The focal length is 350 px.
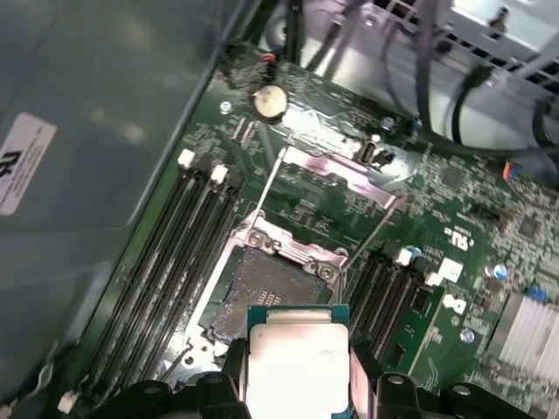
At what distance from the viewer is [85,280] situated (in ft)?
0.585

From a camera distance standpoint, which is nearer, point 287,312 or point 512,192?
point 287,312

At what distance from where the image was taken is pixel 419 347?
0.178 metres

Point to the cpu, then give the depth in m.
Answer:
[297,359], 0.146 m

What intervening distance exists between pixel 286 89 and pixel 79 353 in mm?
202

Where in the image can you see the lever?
[374, 234]

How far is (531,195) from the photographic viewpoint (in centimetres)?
21.9

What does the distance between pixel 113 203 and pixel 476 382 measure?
23.6cm

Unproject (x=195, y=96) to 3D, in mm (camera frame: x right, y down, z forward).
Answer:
(-50, -71, 206)

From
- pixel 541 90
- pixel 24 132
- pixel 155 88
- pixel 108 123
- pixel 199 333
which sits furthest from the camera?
pixel 541 90

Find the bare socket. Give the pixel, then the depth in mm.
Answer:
(249, 297), 205 mm

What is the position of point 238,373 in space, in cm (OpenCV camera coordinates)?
(-1.3, 5.4, 11.7)

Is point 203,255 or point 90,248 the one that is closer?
point 90,248

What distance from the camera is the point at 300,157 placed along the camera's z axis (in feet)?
0.547

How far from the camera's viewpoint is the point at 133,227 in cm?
20.5

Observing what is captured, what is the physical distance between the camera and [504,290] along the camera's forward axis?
21.6 cm

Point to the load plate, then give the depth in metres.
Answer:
(333, 170), 0.166 metres

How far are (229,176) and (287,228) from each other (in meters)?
0.047

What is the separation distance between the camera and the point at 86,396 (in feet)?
0.621

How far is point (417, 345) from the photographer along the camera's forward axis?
18.1 centimetres

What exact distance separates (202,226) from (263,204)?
3.9 cm
